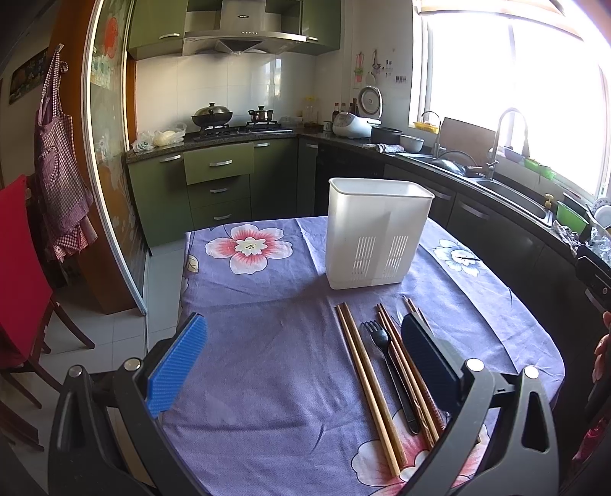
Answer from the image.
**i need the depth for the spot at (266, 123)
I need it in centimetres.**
171.5 centimetres.

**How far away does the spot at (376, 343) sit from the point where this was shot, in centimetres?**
26.2 centimetres.

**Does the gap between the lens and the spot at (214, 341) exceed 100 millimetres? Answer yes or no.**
Yes.

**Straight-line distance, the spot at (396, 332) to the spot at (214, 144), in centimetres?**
152.6 centimetres.

